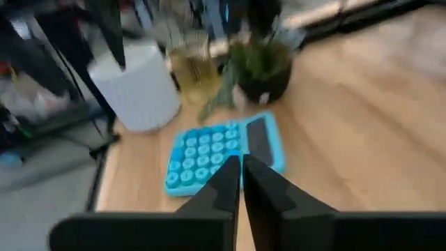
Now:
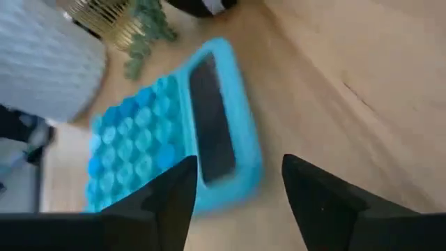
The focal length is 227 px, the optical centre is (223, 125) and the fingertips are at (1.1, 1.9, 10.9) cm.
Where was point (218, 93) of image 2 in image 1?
[267, 134]
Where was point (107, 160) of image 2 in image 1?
[188, 153]
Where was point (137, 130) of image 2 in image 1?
[212, 142]
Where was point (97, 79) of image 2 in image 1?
[173, 113]
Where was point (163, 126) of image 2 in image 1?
[231, 142]
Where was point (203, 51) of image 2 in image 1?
[258, 116]
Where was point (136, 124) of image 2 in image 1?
[212, 139]
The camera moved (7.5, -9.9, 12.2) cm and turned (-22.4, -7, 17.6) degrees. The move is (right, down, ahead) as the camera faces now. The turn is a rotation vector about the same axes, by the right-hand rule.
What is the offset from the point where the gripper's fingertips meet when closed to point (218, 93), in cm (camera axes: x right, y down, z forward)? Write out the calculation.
Match in image 1: (267, 134)
Lens distortion: small
Corrected for the turn = (267, 134) rotated by (22.4, 7, -17.6) degrees = (287, 21)
Parallax in y = 21 - 93 = -72 px
Pixels from centre = 21 - 125 = -104 px
Depth = (focal length * move down - pixels from centre * move ahead) / parallax = (227 * (-9.9) - (-104) * 12.2) / (-72) = (-2247.3 - (-1268.8)) / (-72) = -978.5 / (-72) = 13.6 cm
Right of the camera = (x - centre x) * depth / focal length = (218 - 223) * 13.6 / 227 = -0.3 cm
Down from the camera = (y - centre y) * depth / focal length = (93 - 125) * 13.6 / 227 = -1.9 cm
Offset = (right, down, depth) - fingertips = (-0.3, -1.9, 13.6) - (1.1, 1.9, 10.9) = (-1.4, -3.8, 2.7) cm
Would the fingertips close on that exact spot? no
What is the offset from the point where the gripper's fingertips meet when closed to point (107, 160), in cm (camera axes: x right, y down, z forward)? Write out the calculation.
Match in image 1: (188, 153)
Lens distortion: small
Corrected for the turn = (188, 153) rotated by (22.4, 7, -17.6) degrees = (212, 69)
Parallax in x = 212 - 107 = 105 px
Pixels from centre = 212 - 223 = -11 px
Depth = (focal length * move right - pixels from centre * move ahead) / parallax = (227 * 7.5 - (-11) * 12.2) / 105 = (1702.5 - (-134.2)) / 105 = 1836.7 / 105 = 17.5 cm
Right of the camera = (x - centre x) * depth / focal length = (107 - 223) * 17.5 / 227 = -8.9 cm
Down from the camera = (y - centre y) * depth / focal length = (160 - 125) * 17.5 / 227 = 2.7 cm
Offset = (right, down, depth) - fingertips = (-8.9, 2.7, 17.5) - (1.1, 1.9, 10.9) = (-10.0, 0.8, 6.6) cm
Would the fingertips close on that exact spot? no
